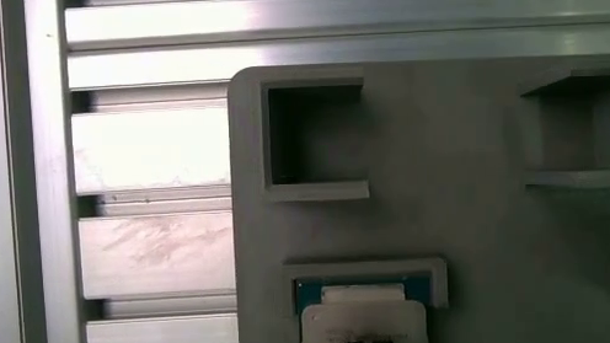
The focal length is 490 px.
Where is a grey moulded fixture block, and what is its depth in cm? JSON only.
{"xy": [602, 127], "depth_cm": 17.2}
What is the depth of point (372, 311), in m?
0.165
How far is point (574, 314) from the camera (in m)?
0.182
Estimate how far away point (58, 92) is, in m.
0.183
